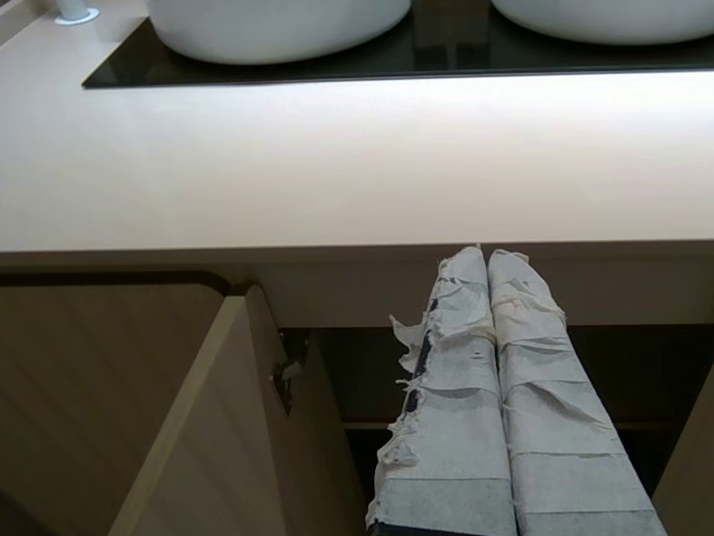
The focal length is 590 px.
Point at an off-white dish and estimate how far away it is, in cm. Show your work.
Position in the image: (232, 16)
Edge pixels: (151, 18), (401, 18)
Size in pixels = 401 − 151 = 250 px
Actual size ≈ 27.9 cm
Depth = focal length × actual size ÷ size in pixels = 590 × 27.9 ÷ 250 = 65.8 cm
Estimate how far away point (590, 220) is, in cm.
44.5
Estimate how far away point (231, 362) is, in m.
0.445
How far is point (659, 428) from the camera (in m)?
0.682
